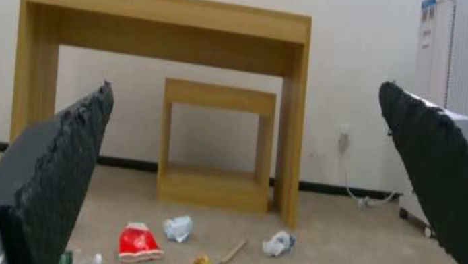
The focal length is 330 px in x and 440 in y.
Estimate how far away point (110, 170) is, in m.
2.004
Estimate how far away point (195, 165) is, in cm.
199.0
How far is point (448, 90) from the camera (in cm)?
163.4
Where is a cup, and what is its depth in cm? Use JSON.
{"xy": [139, 243], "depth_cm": 111.9}
